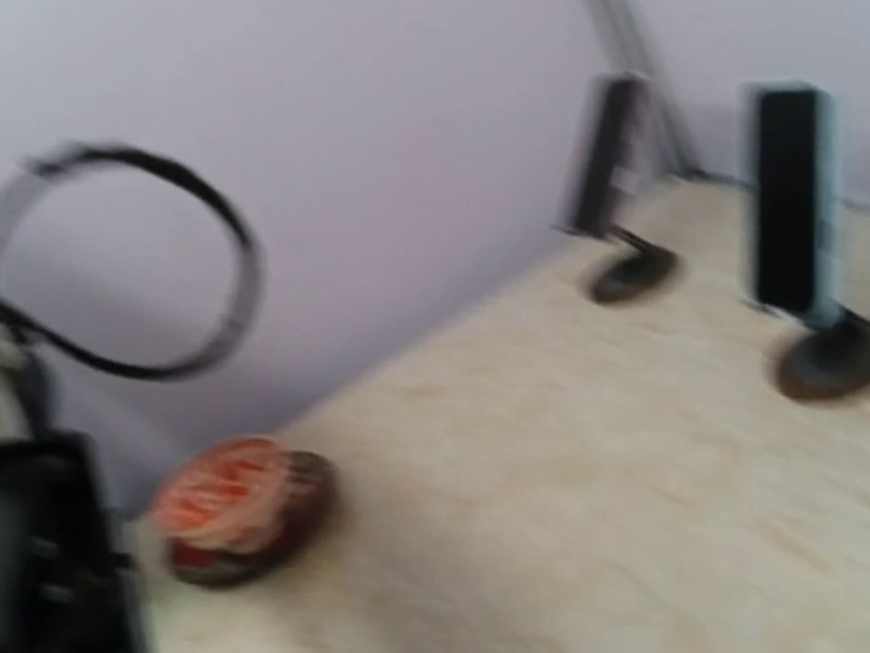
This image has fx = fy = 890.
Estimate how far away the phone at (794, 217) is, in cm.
56.9
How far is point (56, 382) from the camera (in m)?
0.829
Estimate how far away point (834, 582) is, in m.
0.435
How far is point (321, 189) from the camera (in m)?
0.895
